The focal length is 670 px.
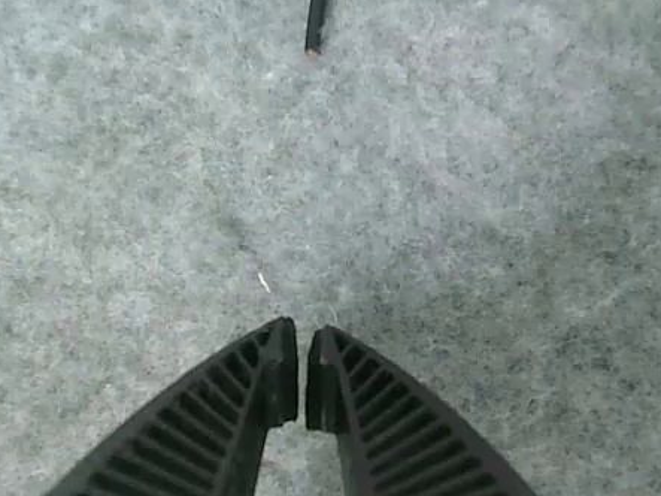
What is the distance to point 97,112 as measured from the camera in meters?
0.15

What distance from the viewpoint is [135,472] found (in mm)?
89

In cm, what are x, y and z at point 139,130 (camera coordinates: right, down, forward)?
(-4.3, -2.6, 15.1)

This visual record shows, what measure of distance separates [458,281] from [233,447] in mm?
67

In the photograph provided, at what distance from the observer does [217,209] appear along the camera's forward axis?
14.8 centimetres

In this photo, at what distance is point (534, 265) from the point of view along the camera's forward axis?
142mm

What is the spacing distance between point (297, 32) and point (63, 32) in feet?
0.17

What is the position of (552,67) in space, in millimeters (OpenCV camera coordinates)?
(49, -40, 147)

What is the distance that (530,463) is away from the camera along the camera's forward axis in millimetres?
137

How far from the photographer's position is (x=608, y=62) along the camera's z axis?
14.7cm

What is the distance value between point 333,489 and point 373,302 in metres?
0.04

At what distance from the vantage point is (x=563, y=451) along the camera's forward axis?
13.7 cm

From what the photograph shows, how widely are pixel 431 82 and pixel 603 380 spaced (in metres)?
0.07

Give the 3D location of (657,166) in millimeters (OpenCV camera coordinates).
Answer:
(71, -18, 143)

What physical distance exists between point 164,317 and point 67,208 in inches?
1.29

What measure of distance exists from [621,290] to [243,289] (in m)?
0.08

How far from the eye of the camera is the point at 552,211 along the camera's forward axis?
0.470 feet

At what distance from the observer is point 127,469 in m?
0.09
